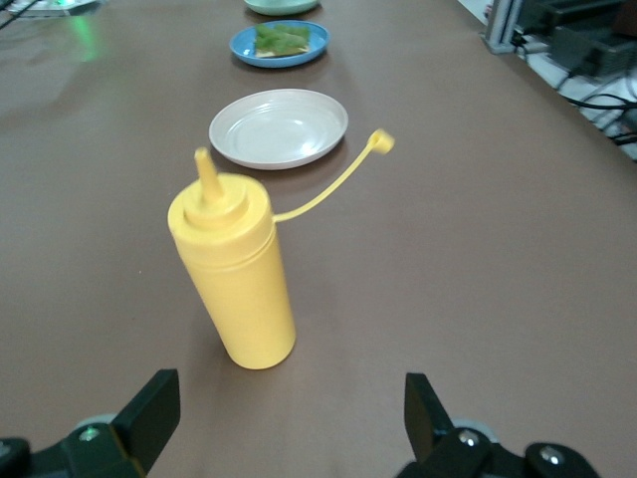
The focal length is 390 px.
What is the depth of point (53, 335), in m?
0.364
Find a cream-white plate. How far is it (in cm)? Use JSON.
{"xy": [275, 128], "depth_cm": 57.1}
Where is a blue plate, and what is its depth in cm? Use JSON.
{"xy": [242, 44], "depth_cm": 76.7}
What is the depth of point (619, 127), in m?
0.545
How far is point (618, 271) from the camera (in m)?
0.377
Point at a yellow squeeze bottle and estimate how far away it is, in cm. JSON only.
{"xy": [222, 221], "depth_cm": 21.5}
